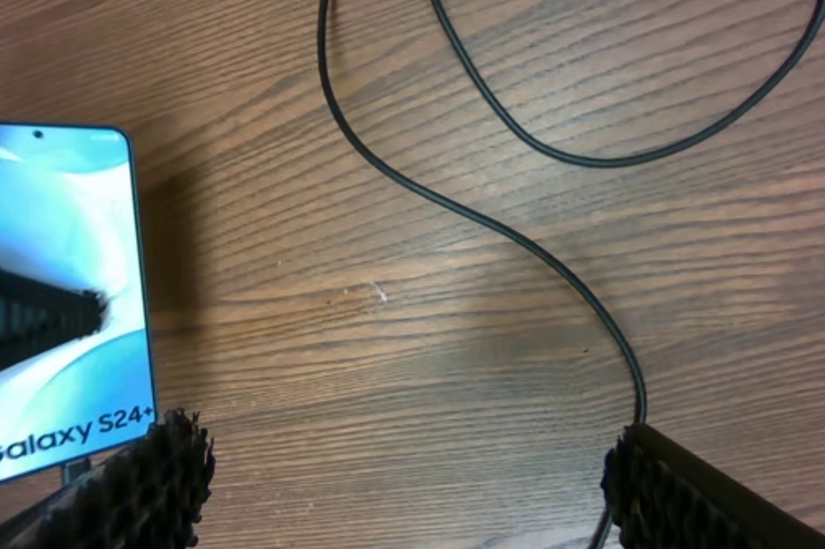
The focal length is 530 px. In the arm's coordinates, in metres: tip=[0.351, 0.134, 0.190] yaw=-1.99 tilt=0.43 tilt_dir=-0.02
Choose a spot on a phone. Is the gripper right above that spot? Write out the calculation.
Phone: at (33, 185)
Going straight down, the gripper lands at: (486, 309)
Error right in the image ≈ -0.196 m
Error up in the image ≈ 0.061 m
Image right, in the arm's axes = (cos(yaw), sin(yaw)) = (cos(-1.99), sin(-1.99)) = (-0.407, -0.913)
Image up, in the arm's axes = (-sin(yaw), cos(yaw)) = (0.913, -0.407)
Move = error right * image right + error up * image up = -0.196 * (-0.407, -0.913) + 0.061 * (0.913, -0.407) = (0.135, 0.154) m
Goal = tip + move = (0.351, 0.134) + (0.135, 0.154) = (0.486, 0.288) m
Length of the move = sqrt(0.135^2 + 0.154^2) = 0.205 m
Lined up (within 0.02 m)? 0.205 >= 0.02, so no
